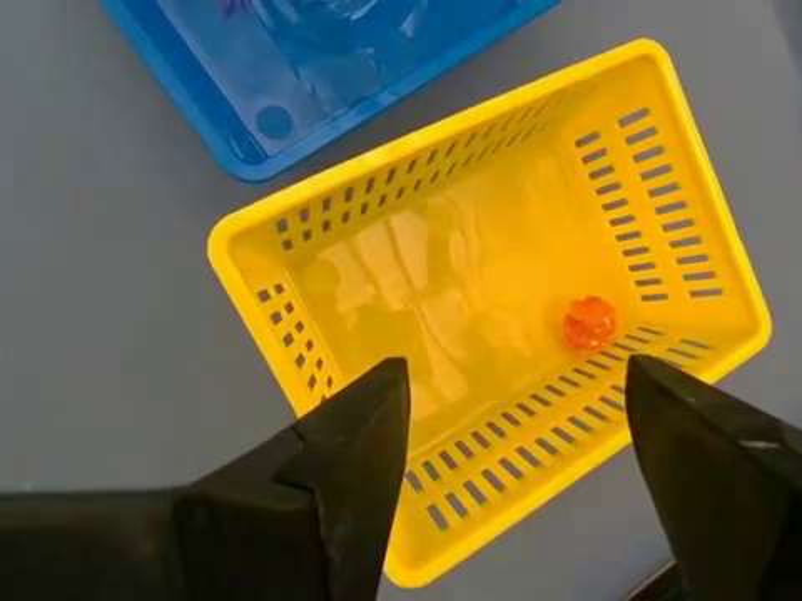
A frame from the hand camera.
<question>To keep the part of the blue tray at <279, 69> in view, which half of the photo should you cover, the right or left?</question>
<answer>right</answer>
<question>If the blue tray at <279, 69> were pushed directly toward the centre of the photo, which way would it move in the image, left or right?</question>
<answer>right</answer>
